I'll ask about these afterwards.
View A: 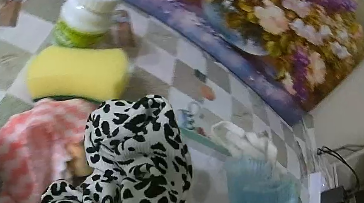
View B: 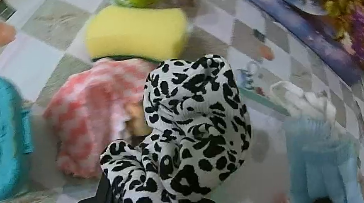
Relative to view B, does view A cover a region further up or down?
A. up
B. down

A. up

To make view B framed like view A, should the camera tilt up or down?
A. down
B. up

B. up

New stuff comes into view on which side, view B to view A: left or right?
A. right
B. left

A. right

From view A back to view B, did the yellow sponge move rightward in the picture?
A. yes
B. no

A. yes

